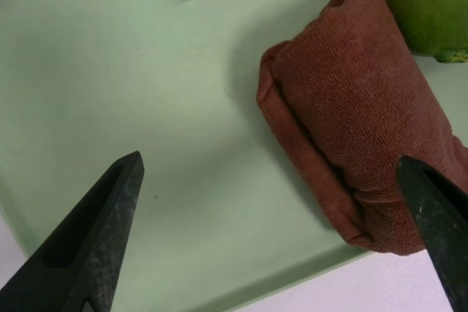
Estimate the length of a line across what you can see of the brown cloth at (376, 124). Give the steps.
Actual size ≈ 7.6 cm
Edges: (300, 174), (431, 90)
Size in pixels = √((431 - 300)² + (174 - 90)²) = 156 px
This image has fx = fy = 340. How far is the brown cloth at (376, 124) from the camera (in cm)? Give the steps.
Depth = focal length × actual size / size in pixels = 340 × 7.6 / 156 = 16.6 cm
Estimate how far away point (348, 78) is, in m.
0.150
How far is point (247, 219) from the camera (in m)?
0.222
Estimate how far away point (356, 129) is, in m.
0.155
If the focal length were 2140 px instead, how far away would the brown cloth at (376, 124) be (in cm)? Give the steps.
Depth = focal length × actual size / size in pixels = 2140 × 7.6 / 156 = 104.3 cm
